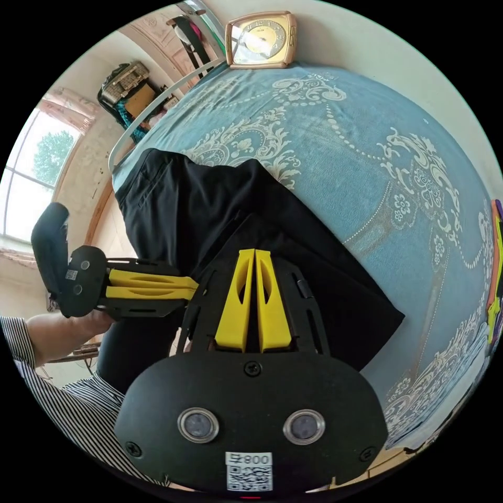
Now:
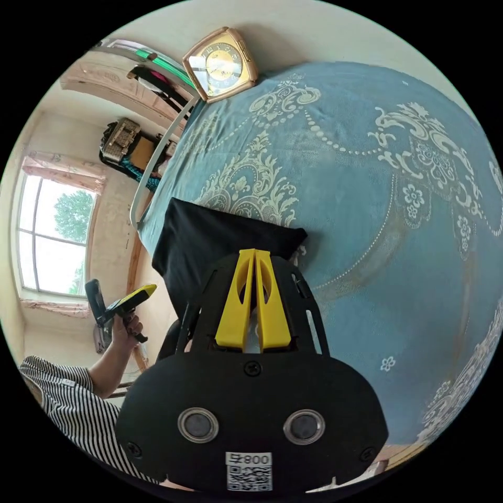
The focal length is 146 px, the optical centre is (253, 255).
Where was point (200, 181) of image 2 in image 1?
[199, 133]
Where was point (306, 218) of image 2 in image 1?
[304, 191]
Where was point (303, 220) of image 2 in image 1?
[301, 191]
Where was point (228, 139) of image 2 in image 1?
[242, 103]
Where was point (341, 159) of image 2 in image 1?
[348, 153]
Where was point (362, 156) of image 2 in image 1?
[367, 158]
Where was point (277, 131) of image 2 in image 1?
[295, 111]
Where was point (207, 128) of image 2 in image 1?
[221, 88]
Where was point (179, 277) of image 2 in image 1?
[151, 224]
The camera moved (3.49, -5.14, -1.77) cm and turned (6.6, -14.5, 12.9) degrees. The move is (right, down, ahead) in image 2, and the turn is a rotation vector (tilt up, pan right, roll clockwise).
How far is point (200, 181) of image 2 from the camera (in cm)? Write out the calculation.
Match in image 1: (199, 133)
Lens distortion: too large to triangulate
Estimated depth ≈ 47.1 cm
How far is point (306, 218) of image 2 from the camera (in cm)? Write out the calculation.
Match in image 1: (304, 191)
Lens distortion: too large to triangulate
Estimated depth ≈ 25.6 cm
